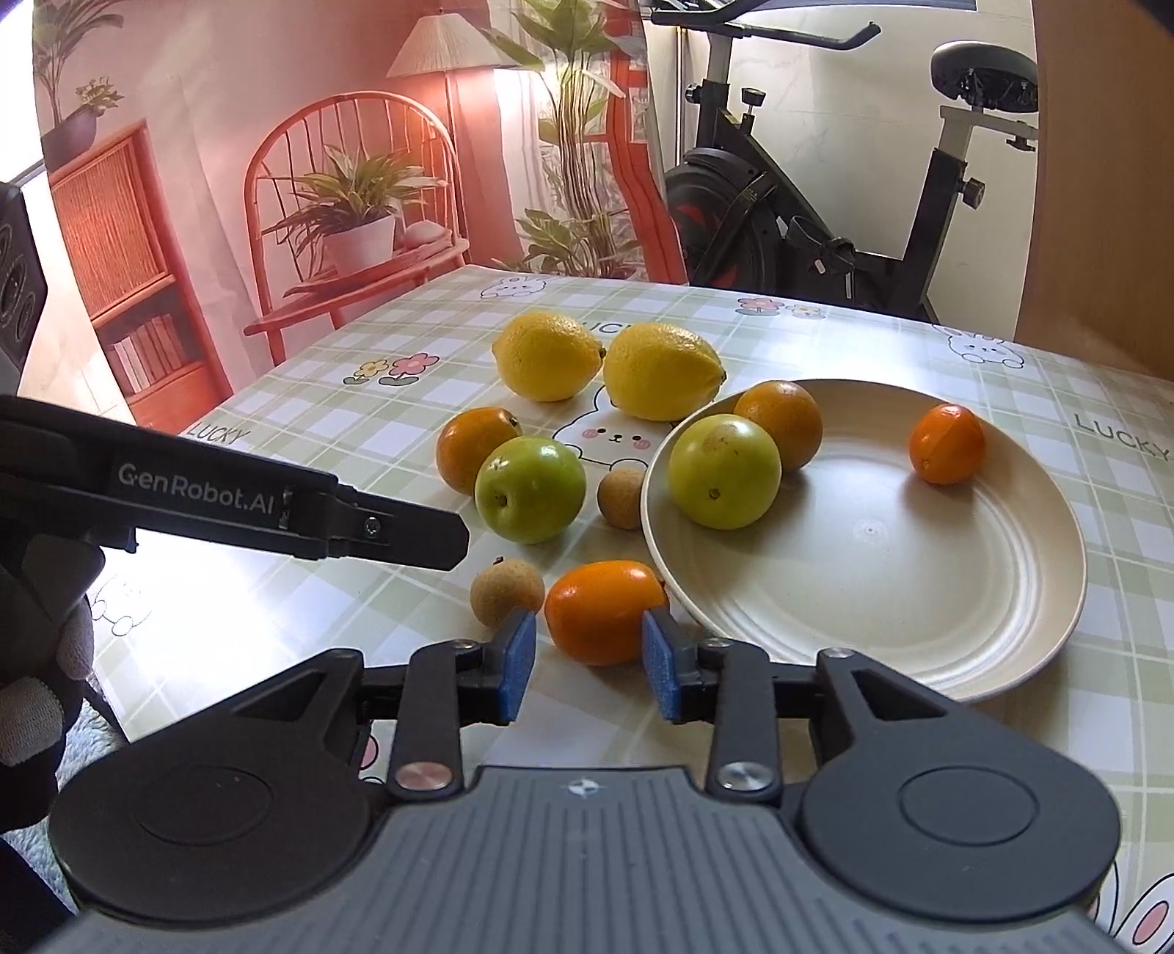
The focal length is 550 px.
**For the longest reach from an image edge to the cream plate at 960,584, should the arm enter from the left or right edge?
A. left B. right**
A

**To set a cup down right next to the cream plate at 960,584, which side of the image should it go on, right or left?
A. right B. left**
A

